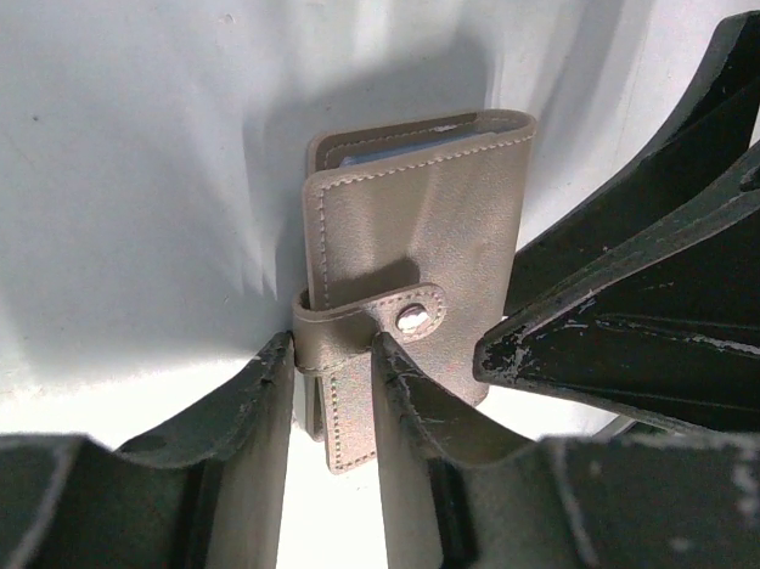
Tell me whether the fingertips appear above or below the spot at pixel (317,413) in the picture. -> above
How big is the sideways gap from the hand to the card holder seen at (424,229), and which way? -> 2.6 centimeters right
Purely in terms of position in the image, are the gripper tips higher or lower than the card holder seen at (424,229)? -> lower
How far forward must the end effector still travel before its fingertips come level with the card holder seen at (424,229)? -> approx. 2.1 centimeters
